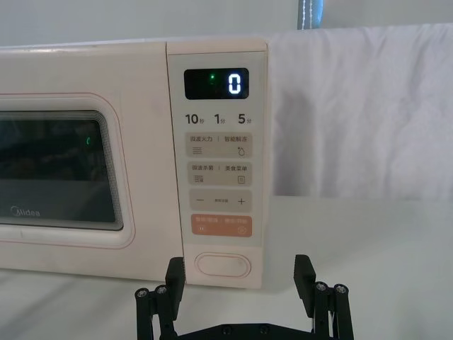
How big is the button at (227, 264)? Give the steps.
Real size ≈ 5.6 cm
Edge pixels: (195, 263), (250, 266)
Apparent size = √((250 − 195)² + (266 − 263)²) = 55 px
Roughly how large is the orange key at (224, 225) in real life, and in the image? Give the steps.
Real size ≈ 5.8 cm
Edge pixels: (191, 224), (251, 226)
Apparent size = √((251 − 191)² + (226 − 224)²) = 60 px
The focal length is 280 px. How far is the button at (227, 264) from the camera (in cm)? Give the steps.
Depth = focal length × real size / apparent size = 280 × 5.6 / 55 = 28.5 cm
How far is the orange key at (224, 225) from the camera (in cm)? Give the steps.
Depth = focal length × real size / apparent size = 280 × 5.8 / 60 = 27.1 cm
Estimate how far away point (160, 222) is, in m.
0.276
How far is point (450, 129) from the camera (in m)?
0.524
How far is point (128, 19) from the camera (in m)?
0.763
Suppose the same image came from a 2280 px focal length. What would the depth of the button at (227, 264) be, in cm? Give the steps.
Depth = focal length × real size / apparent size = 2280 × 5.6 / 55 = 232.1 cm
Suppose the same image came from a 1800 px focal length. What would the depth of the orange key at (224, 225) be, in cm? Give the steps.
Depth = focal length × real size / apparent size = 1800 × 5.8 / 60 = 174.0 cm
